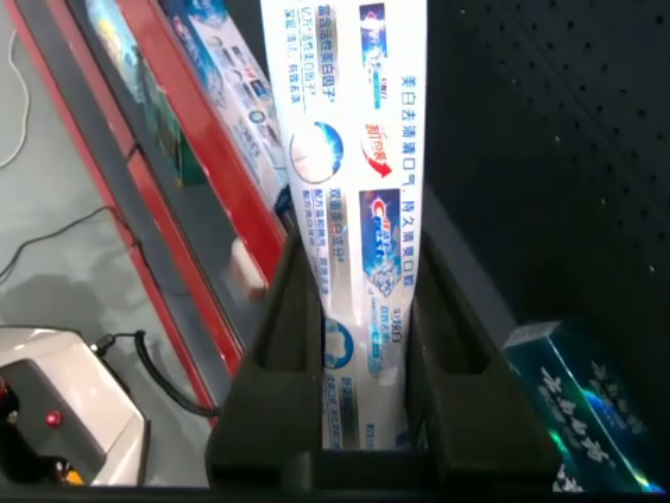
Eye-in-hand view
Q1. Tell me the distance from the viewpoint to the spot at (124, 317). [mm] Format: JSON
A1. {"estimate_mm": 1126}

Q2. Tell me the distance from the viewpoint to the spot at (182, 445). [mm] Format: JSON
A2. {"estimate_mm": 1065}

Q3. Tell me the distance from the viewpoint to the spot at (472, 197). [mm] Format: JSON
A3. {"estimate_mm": 419}

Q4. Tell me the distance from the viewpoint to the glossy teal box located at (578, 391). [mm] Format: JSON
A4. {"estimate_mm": 308}

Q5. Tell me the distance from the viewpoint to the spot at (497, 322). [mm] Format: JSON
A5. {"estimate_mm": 372}

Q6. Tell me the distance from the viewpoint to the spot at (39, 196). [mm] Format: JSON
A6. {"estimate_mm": 1181}

